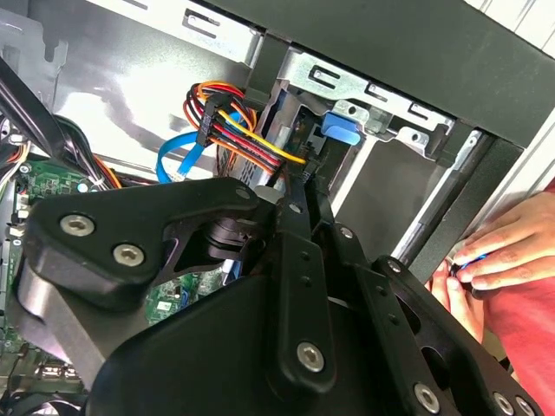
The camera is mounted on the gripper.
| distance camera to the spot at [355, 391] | 7 cm |
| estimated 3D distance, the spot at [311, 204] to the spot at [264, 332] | 8 cm |
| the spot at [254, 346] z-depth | 7 cm |
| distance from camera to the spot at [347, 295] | 10 cm |
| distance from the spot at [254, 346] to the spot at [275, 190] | 8 cm |
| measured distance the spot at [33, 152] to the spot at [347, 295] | 28 cm |
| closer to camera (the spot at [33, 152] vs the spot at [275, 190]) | the spot at [275, 190] |
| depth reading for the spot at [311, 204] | 15 cm |
